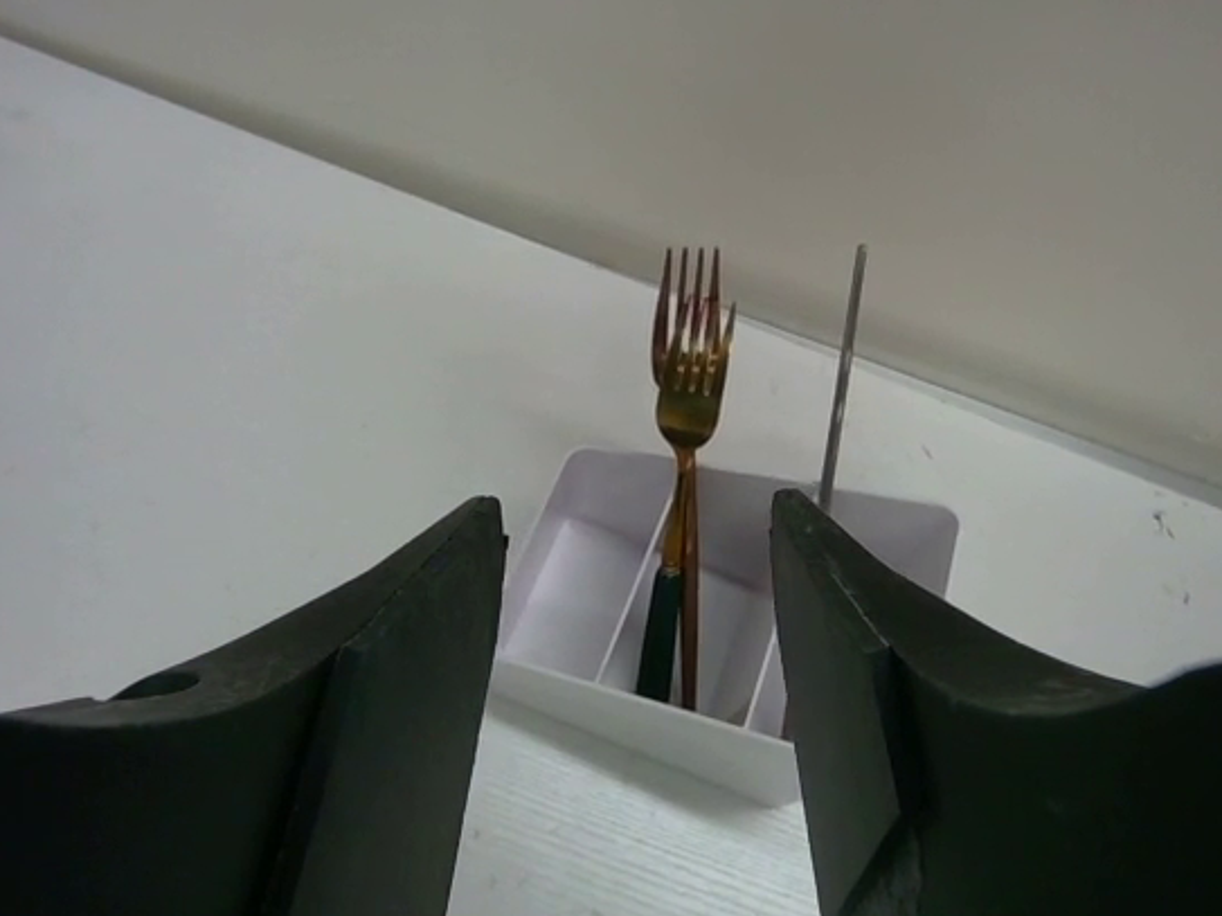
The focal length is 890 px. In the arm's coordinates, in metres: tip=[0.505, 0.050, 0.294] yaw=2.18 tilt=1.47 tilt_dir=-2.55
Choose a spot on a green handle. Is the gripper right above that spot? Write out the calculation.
Green handle: pixel (660, 629)
Going straight down, the gripper lands at: (563, 797)
Offset right in the image ~ 0.034 m
Offset up in the image ~ 0.053 m
Image right, in the arm's axes = (cos(yaw), sin(yaw)) = (cos(2.18), sin(2.18)) = (-0.572, 0.820)
Image up, in the arm's axes = (-sin(yaw), cos(yaw)) = (-0.820, -0.572)
Move = offset right * image right + offset up * image up = 0.034 * (-0.572, 0.820) + 0.053 * (-0.820, -0.572) = (-0.063, -0.002) m
Target = tip + move = (0.505, 0.050) + (-0.063, -0.002) = (0.442, 0.048) m
Distance to move = sqrt((-0.063)**2 + (-0.002)**2) = 0.063 m
Lined up (within 0.02 m)? 0.063 >= 0.02, so no
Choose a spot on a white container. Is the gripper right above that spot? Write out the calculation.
White container: pixel (581, 577)
Going straight down, the gripper lands at: (563, 797)
Offset right in the image ~ 0.003 m
Offset up in the image ~ 0.094 m
Image right, in the arm's axes = (cos(yaw), sin(yaw)) = (cos(2.18), sin(2.18)) = (-0.572, 0.820)
Image up, in the arm's axes = (-sin(yaw), cos(yaw)) = (-0.820, -0.572)
Move = offset right * image right + offset up * image up = 0.003 * (-0.572, 0.820) + 0.094 * (-0.820, -0.572) = (-0.079, -0.051) m
Target = tip + move = (0.505, 0.050) + (-0.079, -0.051) = (0.426, -0.001) m
Distance to move = sqrt((-0.079)**2 + (-0.051)**2) = 0.094 m
Lined up (within 0.02 m)? 0.094 >= 0.02, so no
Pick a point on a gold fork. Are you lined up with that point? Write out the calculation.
Gold fork: pixel (692, 356)
Going straight down, the gripper lands at: (563, 797)
Offset right in the image ~ 0.034 m
Offset up in the image ~ 0.129 m
Image right, in the arm's axes = (cos(yaw), sin(yaw)) = (cos(2.18), sin(2.18)) = (-0.572, 0.820)
Image up, in the arm's axes = (-sin(yaw), cos(yaw)) = (-0.820, -0.572)
Move = offset right * image right + offset up * image up = 0.034 * (-0.572, 0.820) + 0.129 * (-0.820, -0.572) = (-0.125, -0.046) m
Target = tip + move = (0.505, 0.050) + (-0.125, -0.046) = (0.380, 0.004) m
Distance to move = sqrt((-0.125)**2 + (-0.046)**2) = 0.133 m
Lined up (within 0.02 m)? 0.133 >= 0.02, so no
